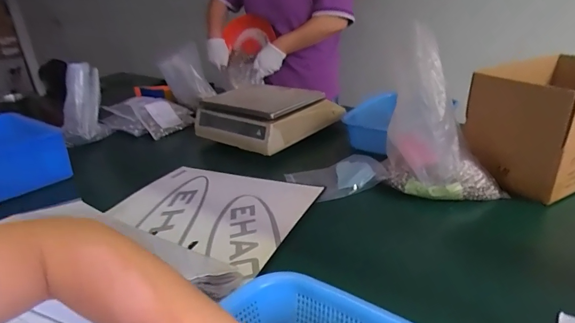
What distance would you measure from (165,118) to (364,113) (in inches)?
19.58

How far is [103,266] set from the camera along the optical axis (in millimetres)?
258

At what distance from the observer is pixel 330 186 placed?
2.287 feet

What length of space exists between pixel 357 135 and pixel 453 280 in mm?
361

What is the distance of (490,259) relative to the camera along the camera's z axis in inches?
23.46

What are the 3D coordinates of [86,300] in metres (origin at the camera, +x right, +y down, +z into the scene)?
(-0.138, 0.096, 0.259)

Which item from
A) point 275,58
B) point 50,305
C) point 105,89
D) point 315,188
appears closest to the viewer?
point 50,305

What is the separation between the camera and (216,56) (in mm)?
1075

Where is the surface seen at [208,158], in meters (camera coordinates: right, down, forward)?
(-0.196, -0.007, 0.926)

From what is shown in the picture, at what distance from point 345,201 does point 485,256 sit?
0.24 meters

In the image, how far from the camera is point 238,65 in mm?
1127

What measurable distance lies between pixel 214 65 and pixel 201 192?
20.71 inches

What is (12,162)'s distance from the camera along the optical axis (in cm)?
72.1

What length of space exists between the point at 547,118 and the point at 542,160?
67 mm

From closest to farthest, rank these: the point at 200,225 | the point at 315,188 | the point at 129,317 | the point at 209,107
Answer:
1. the point at 129,317
2. the point at 200,225
3. the point at 315,188
4. the point at 209,107

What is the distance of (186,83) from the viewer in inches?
43.21

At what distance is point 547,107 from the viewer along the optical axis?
21.96 inches

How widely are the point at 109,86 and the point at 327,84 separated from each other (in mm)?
750

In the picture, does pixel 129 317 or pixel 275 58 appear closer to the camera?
pixel 129 317

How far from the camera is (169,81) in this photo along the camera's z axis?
110.4cm

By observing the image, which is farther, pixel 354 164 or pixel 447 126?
pixel 354 164

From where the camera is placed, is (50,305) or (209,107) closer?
(50,305)

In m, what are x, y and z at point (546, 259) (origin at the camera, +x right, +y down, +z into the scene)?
(0.395, 0.150, 0.571)
